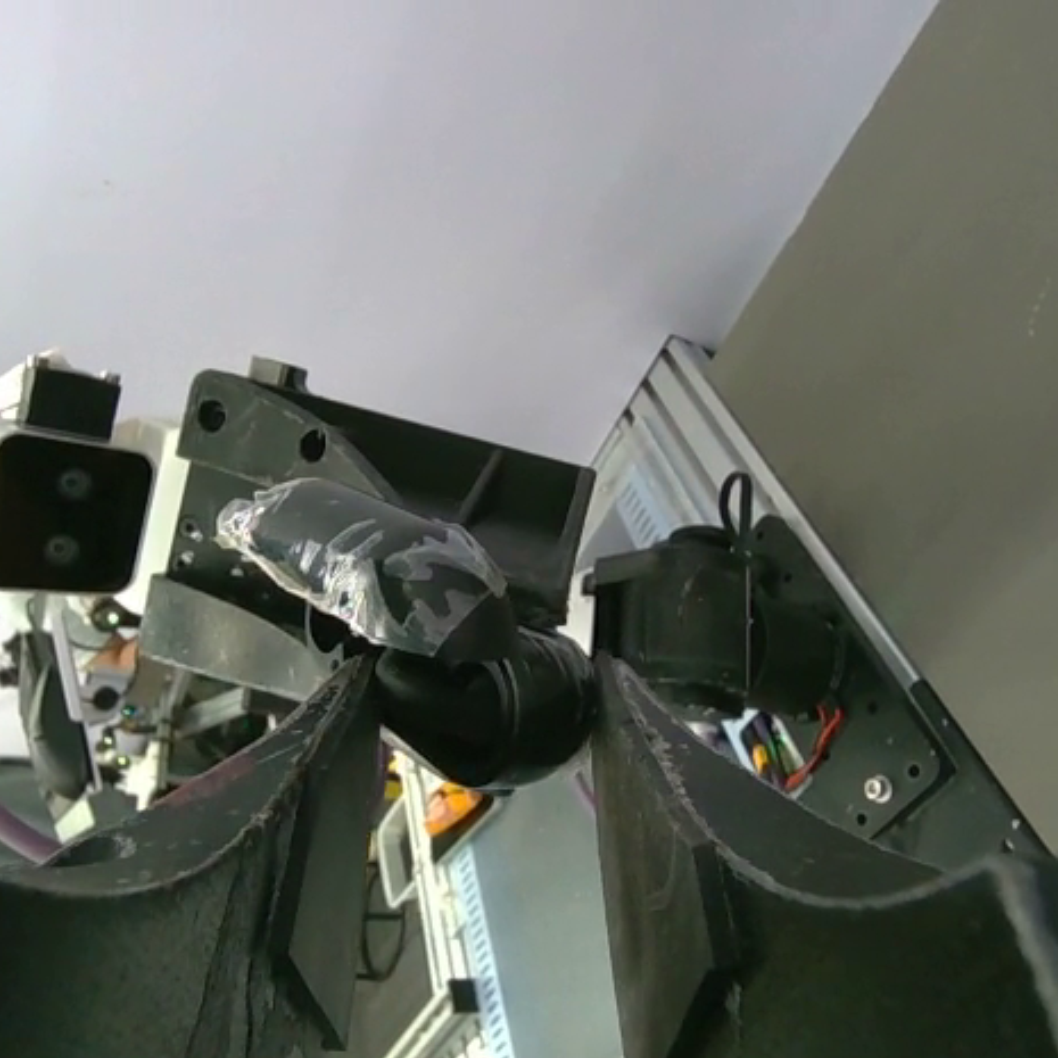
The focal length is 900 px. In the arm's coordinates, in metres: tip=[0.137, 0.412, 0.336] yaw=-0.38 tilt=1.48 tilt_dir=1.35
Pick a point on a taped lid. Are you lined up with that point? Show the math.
Taped lid: at (365, 572)
Spot straight below the gripper: right of the picture
Gap right in the picture ≈ 0.016 m (measured in the arm's xy plane; from this camera angle, the point appears left of the landing spot)
Gap up in the picture ≈ 0.004 m
Picture right, in the arm's axes = (cos(yaw), sin(yaw)) = (cos(-0.38), sin(-0.38)) = (0.929, -0.371)
Picture up, in the arm's axes = (-sin(yaw), cos(yaw)) = (0.371, 0.929)
Move = gap right × picture right + gap up × picture up = 0.016 × (0.929, -0.371) + 0.004 × (0.371, 0.929) = (0.016, -0.002) m
Target = tip + move = (0.137, 0.412) + (0.016, -0.002) = (0.153, 0.410) m
Length of the move = √(0.016² + (-0.002)²) = 0.016 m
Lined up (within 0.02 m)? 0.016 < 0.02, so yes
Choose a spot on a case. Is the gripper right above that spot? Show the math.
Case: at (501, 724)
Spot straight below the gripper: right of the picture
Gap right in the picture ≈ 0.014 m (measured in the arm's xy plane; from this camera angle, the point appears left of the landing spot)
Gap up in the picture ≈ -0.014 m
Picture right, in the arm's axes = (cos(yaw), sin(yaw)) = (cos(-0.38), sin(-0.38)) = (0.929, -0.371)
Picture up, in the arm's axes = (-sin(yaw), cos(yaw)) = (0.371, 0.929)
Move = gap right × picture right + gap up × picture up = 0.014 × (0.929, -0.371) + (-0.014) × (0.371, 0.929) = (0.008, -0.018) m
Target = tip + move = (0.137, 0.412) + (0.008, -0.018) = (0.145, 0.394) m
Length of the move = √(0.008² + (-0.018)²) = 0.01970 m
Lined up (within 0.02 m)? 0.01970 < 0.02, so yes
